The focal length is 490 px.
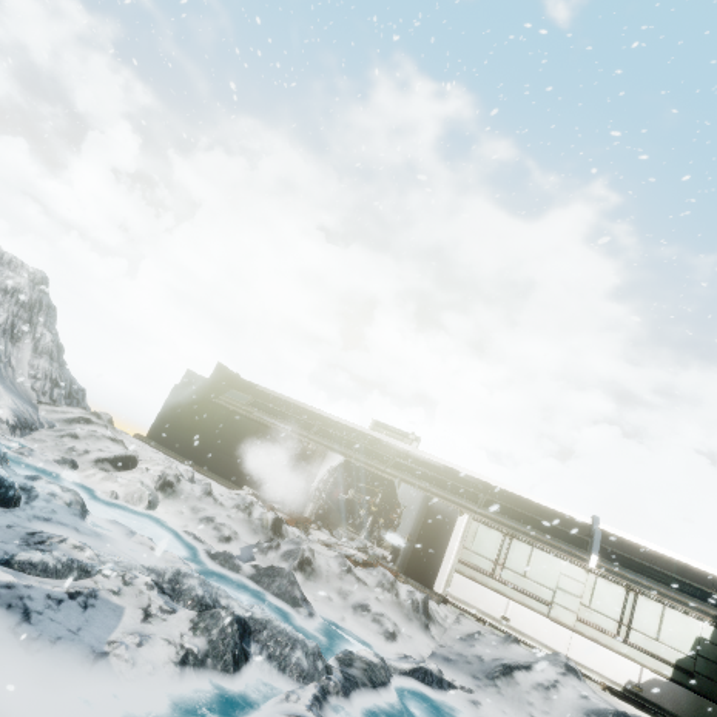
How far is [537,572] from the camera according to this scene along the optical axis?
53.7 feet

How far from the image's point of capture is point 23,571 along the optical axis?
6377mm

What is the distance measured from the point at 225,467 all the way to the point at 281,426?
9.32ft

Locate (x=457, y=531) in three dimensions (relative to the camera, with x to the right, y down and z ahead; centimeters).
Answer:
(330, 586, 1759)

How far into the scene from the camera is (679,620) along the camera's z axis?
49.4 ft

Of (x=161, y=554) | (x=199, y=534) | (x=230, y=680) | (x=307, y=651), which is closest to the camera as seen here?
(x=230, y=680)

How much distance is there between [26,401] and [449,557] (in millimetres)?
16181

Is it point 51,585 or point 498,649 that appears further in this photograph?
point 498,649

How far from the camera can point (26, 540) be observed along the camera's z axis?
725 centimetres

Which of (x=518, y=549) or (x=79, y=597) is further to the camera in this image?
(x=518, y=549)

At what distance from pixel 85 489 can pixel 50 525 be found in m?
4.75

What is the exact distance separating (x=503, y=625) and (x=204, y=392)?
593 inches

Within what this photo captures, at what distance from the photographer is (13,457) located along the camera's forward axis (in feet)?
41.1

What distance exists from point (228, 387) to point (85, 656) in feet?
60.4

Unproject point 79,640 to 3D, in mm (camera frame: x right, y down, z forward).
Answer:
(-3178, 3183, 5671)

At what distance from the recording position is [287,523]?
1750 cm

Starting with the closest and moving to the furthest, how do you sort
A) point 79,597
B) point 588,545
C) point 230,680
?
point 79,597, point 230,680, point 588,545

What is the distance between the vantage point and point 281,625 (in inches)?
330

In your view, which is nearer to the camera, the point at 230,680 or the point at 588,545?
the point at 230,680

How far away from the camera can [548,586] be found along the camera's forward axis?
16169 millimetres

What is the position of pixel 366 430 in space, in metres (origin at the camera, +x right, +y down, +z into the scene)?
(0.27, 3.28, 22.95)

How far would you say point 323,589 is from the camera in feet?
43.6

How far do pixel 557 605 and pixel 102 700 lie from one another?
14.3 metres
